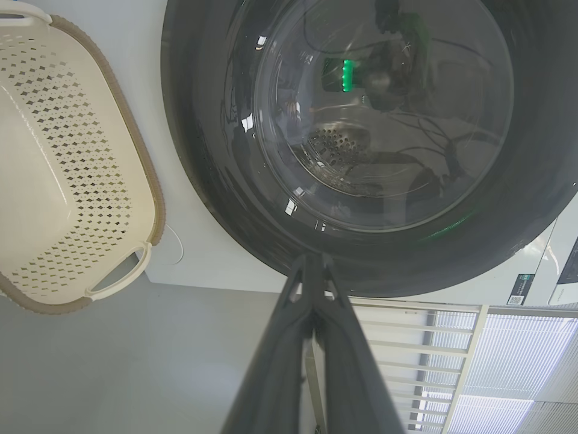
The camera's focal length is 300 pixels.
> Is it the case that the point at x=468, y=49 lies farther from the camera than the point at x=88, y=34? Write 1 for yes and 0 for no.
0
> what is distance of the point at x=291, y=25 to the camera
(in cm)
31.5 centimetres
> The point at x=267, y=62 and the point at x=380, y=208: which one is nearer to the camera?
The point at x=267, y=62
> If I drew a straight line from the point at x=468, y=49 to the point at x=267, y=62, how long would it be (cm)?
21.6 centimetres
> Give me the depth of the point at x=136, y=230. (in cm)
44.5 centimetres
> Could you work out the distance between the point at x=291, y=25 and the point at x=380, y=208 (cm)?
24.2 centimetres
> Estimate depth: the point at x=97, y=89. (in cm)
38.1 centimetres
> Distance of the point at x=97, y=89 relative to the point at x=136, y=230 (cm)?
19.2 centimetres
